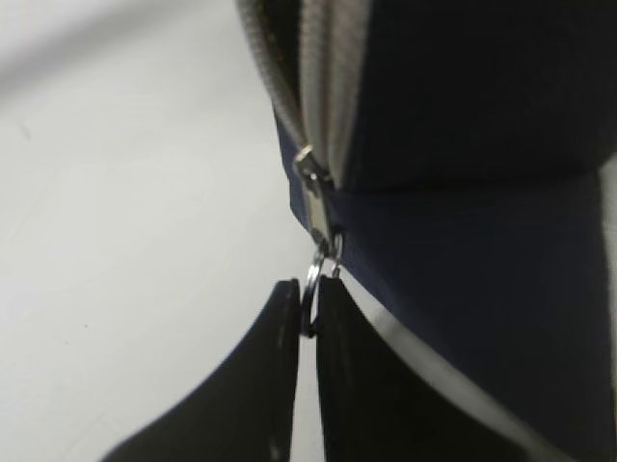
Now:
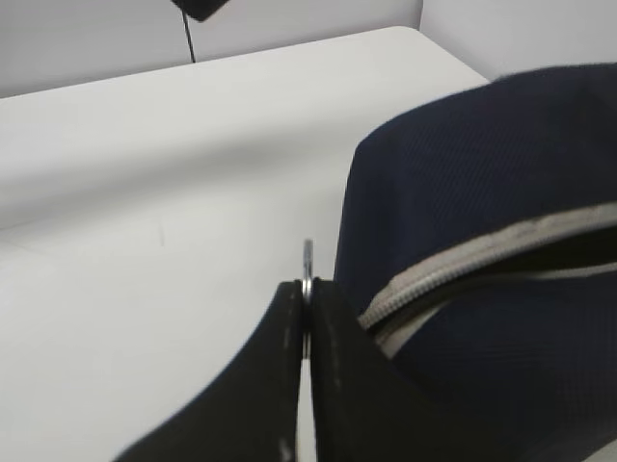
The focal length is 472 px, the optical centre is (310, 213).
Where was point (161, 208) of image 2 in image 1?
[25, 105]
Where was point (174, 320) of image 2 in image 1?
[76, 209]
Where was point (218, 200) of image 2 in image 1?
[98, 74]
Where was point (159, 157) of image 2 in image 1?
[9, 59]
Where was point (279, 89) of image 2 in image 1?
out of view
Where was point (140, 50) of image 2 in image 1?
out of view
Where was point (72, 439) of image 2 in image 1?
out of view
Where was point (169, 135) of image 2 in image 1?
[17, 36]
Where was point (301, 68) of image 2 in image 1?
out of view
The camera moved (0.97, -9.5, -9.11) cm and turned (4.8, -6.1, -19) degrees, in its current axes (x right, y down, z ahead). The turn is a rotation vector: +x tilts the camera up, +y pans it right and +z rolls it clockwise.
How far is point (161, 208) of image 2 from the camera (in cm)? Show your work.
In image 1: (25, 105)
Lens distortion: small
Corrected for the turn = (25, 105) rotated by (-4.8, 6.1, 19) degrees = (134, 77)
Shift in y = 77 - 208 = -131 px
Pixels from centre = 77 - 213 = -136 px
Depth = (focal length · move down - pixels from centre · move ahead) / shift = (472 · (-9.5) - (-136) · (-9.11)) / (-131) = (-4484 - 1238.96) / (-131) = -5722.96 / (-131) = 43.7 cm
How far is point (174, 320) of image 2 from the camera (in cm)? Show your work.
In image 1: (76, 209)
Lens distortion: small
Corrected for the turn = (76, 209) rotated by (-4.8, 6.1, 19) degrees = (142, 183)
Shift in y = 183 - 320 = -137 px
Pixels from centre = 183 - 213 = -30 px
Depth = (focal length · move down - pixels from centre · move ahead) / shift = (472 · (-9.5) - (-30) · (-9.11)) / (-137) = (-4484 - 273.3) / (-137) = -4757.3 / (-137) = 34.7 cm
